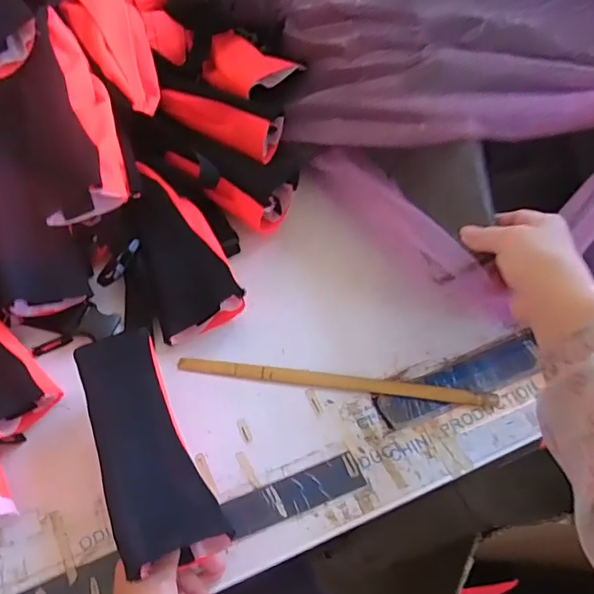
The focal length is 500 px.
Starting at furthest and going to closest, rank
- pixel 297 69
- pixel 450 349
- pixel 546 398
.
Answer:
pixel 297 69, pixel 450 349, pixel 546 398

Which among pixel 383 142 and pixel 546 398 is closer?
pixel 546 398

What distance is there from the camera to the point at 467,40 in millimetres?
577

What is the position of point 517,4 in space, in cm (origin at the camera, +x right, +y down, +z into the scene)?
(20.8, -27.5, 58.9)

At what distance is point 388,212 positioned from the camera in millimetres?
578

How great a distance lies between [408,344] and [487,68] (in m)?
0.27

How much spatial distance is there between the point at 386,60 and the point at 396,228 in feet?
0.64

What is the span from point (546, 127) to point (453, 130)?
0.271 feet

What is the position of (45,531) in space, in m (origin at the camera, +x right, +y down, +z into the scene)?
(-0.246, 0.229, 0.427)

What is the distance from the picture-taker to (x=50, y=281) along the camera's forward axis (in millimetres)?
537

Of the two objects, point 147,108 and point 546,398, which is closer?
point 546,398

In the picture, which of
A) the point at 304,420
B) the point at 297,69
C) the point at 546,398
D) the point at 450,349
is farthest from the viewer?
the point at 297,69

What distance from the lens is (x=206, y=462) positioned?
48.5 cm

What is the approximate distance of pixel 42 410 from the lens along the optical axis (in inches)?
19.54

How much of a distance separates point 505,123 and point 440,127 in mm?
60

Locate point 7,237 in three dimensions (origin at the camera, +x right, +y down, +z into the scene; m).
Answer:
(-0.316, -0.061, 0.526)

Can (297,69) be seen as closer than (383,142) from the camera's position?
No

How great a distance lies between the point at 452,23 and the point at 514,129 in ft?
0.43

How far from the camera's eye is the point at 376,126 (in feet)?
2.04

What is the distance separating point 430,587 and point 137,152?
3.504 feet

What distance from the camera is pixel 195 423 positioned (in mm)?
509

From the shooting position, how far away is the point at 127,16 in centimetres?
64.3

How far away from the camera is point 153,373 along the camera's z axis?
0.46 meters
